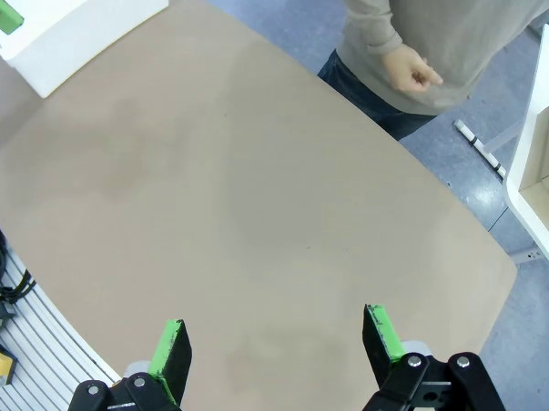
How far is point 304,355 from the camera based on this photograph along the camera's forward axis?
1.488 ft

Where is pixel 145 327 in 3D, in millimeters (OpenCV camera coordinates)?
(-188, 177, 437)

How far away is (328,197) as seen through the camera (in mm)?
522

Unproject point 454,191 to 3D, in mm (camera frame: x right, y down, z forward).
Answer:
(948, -76, 1577)

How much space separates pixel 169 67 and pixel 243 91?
5.79 inches

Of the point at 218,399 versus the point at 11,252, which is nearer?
the point at 218,399

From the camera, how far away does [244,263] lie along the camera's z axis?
0.479m

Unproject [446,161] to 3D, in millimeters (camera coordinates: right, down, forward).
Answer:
(927, -240, 1622)

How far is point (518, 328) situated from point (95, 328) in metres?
1.919

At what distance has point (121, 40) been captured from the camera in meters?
0.560

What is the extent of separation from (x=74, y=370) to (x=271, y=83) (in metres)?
0.667

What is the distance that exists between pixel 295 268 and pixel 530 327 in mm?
1770

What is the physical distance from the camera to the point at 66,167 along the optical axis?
1.578 ft

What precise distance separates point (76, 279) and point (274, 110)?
0.426m

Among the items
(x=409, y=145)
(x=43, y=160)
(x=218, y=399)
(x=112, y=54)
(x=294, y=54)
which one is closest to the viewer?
(x=218, y=399)

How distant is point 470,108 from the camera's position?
1.754m

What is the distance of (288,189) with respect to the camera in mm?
517

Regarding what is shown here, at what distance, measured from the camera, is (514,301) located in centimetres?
141.4

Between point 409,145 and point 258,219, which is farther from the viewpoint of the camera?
point 409,145

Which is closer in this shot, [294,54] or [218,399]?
[218,399]

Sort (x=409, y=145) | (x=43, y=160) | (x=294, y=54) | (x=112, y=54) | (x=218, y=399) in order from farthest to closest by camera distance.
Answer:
(x=294, y=54) → (x=409, y=145) → (x=112, y=54) → (x=43, y=160) → (x=218, y=399)

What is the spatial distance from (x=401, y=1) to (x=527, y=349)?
1884 millimetres

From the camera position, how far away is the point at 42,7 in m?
0.411
